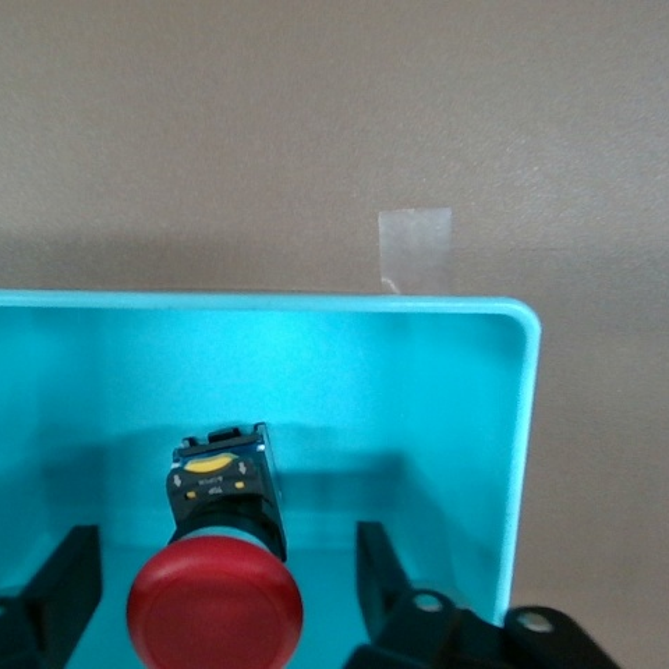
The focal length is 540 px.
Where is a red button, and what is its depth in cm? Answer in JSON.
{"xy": [213, 600], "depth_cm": 11.3}
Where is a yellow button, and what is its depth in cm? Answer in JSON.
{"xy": [201, 466], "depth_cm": 15.6}
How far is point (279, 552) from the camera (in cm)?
13.2
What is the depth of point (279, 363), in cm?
18.4
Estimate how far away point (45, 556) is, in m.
0.189
